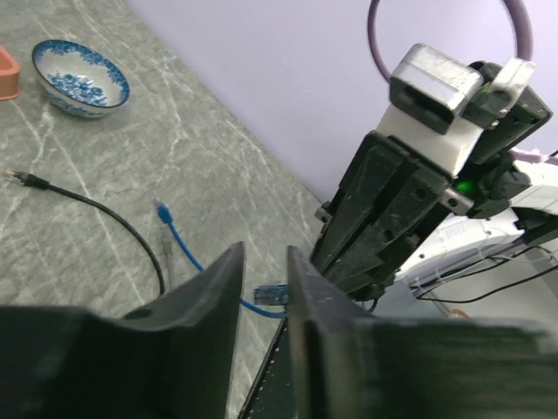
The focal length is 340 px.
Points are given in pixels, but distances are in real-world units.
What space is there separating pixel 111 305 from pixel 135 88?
15.51 inches

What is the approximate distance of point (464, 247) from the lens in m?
0.50

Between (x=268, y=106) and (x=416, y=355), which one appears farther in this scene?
(x=268, y=106)

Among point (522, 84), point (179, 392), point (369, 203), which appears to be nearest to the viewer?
point (179, 392)

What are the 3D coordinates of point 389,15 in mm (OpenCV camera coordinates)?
(203, -358, 616)

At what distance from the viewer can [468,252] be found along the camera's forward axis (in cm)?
75.8

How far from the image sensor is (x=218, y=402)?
0.309 feet

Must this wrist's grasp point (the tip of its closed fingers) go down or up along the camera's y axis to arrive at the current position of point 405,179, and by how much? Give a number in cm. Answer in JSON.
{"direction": "up", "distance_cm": 3.8}

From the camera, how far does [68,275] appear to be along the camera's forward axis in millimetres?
361

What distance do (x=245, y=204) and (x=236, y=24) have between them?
391 millimetres

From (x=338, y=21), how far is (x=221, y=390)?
0.70 metres

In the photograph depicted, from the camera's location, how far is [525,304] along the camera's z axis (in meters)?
0.83

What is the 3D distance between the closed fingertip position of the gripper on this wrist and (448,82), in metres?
0.13

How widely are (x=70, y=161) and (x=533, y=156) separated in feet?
1.80

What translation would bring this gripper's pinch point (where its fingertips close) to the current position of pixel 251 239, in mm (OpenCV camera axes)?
(-39, 29, 429)

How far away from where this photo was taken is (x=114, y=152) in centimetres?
49.0

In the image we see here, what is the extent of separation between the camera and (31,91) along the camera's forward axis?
0.45 m

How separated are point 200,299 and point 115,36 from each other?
0.72m

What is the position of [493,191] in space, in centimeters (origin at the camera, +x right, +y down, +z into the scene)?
(19.3, -1.8, 30.4)

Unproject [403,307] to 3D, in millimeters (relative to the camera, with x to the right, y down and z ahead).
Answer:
(289, 221, 785)

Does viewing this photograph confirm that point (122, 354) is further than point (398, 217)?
No

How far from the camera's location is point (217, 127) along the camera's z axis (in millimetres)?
693

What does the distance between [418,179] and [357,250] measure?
0.06 meters

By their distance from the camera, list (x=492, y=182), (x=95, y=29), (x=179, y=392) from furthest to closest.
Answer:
1. (x=95, y=29)
2. (x=492, y=182)
3. (x=179, y=392)

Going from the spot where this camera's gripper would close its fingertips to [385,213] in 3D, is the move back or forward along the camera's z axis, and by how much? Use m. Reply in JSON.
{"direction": "forward", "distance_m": 0.066}

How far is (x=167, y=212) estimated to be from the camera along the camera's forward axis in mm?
485

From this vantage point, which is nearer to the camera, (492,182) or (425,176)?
(425,176)
